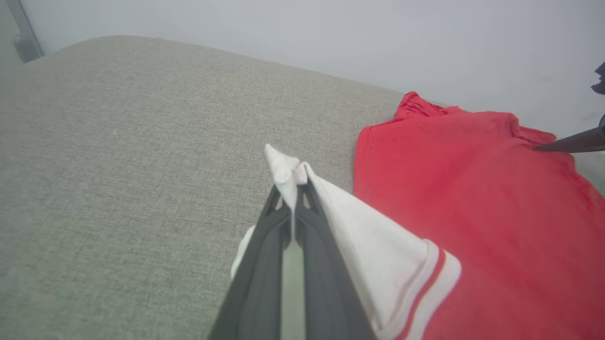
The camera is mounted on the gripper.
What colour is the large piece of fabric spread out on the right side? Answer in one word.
Red
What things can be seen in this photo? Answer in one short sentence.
There is a red cloth, a white cloth with red stripes, dark gripper jaws, a grey textured surface and a pale wall.
Distance from the pale wall at <330, 37> to the spot at pixel <331, 63> in millimetres?
about 56 mm
In this picture, how far from the camera is the pale wall at <330, 37> in millimetres?
about 498 mm
How far away from the viewer does the spot at pixel <497, 72> sit in millimetres?
about 517 mm
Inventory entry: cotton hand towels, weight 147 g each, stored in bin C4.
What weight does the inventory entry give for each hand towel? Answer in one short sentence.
Each hand towel is listed at 147 g.
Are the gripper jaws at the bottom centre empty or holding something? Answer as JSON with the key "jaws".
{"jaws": "holding something"}
